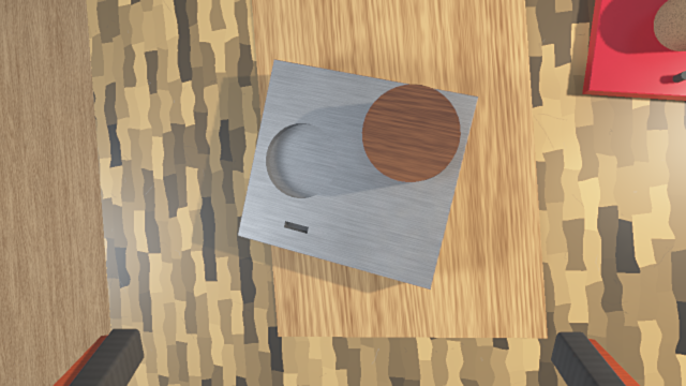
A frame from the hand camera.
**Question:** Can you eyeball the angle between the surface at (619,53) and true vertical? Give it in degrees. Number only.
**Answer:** 90

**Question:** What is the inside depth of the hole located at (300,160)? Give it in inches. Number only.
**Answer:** 0.3

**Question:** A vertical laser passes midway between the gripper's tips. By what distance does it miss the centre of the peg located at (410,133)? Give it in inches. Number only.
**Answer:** 2.6

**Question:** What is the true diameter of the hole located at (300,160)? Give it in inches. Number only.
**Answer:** 2.0

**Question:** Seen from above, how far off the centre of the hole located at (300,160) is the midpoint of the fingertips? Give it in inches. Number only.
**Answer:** 3.5

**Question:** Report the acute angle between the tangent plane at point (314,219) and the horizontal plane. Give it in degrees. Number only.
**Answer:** 0

